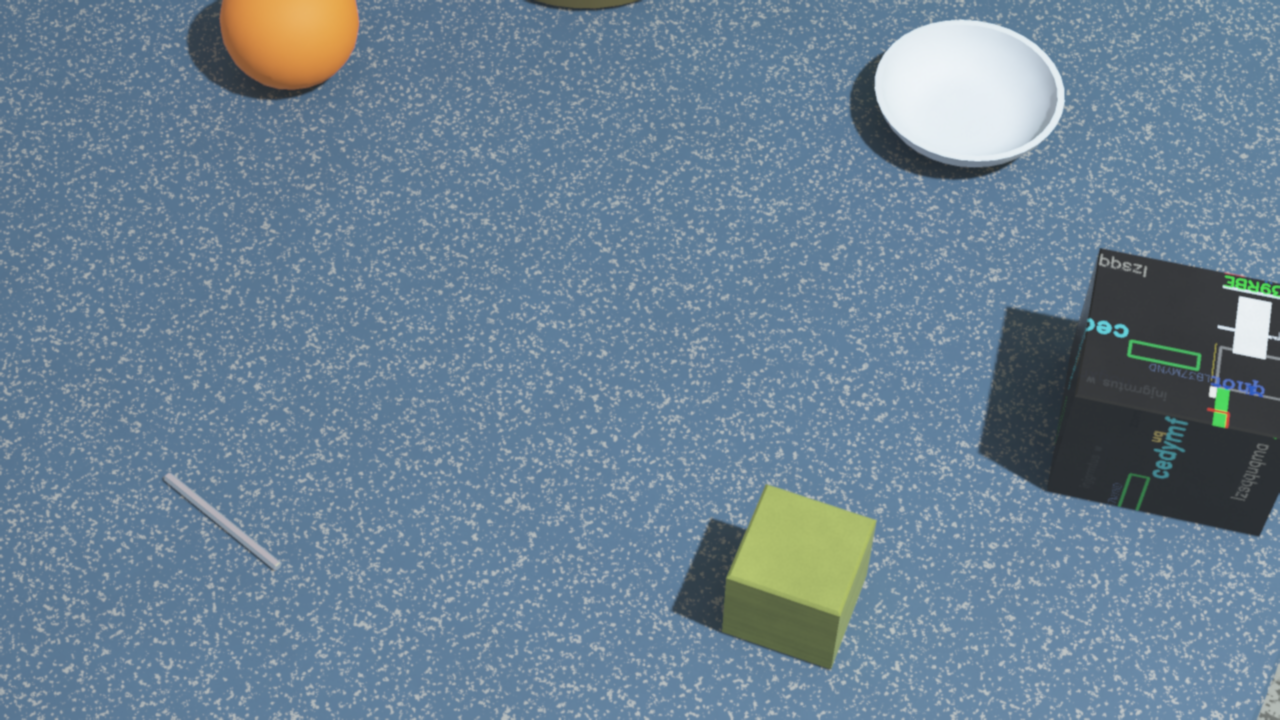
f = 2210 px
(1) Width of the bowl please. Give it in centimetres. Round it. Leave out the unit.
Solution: 9
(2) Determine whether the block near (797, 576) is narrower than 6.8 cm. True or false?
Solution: true
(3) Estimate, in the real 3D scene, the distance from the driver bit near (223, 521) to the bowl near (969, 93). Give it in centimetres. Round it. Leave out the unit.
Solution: 41
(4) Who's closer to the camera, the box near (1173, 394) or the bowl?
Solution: box
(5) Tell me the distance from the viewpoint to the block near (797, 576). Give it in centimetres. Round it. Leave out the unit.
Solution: 85
